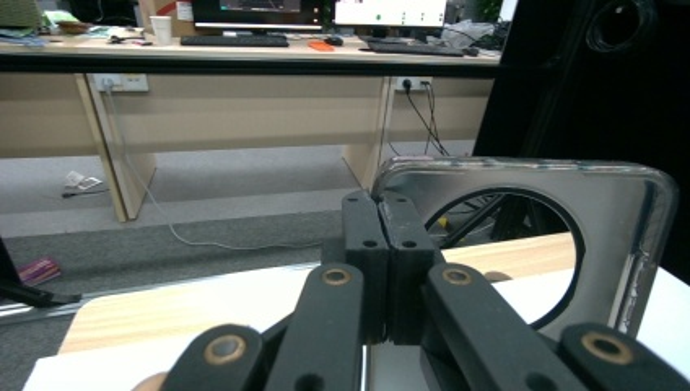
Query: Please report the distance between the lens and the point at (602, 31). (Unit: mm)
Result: 1088
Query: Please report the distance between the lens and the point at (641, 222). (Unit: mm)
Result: 128
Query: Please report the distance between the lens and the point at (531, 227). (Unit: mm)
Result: 1480
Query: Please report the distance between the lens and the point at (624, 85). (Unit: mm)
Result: 1060
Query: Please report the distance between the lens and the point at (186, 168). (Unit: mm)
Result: 2109
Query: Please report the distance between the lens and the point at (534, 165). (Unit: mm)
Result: 117
